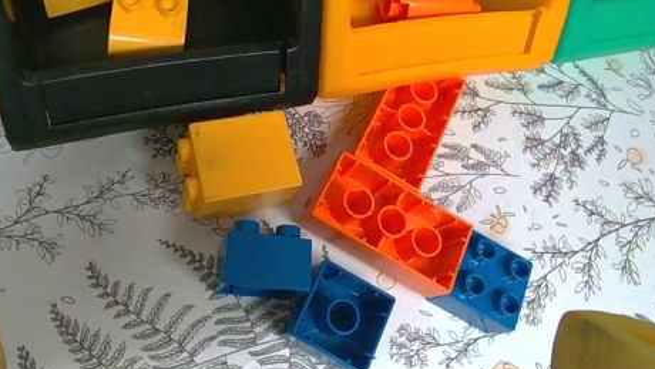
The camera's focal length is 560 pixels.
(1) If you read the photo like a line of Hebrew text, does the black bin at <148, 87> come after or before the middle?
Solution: after
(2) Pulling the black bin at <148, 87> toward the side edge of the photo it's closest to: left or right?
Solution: left
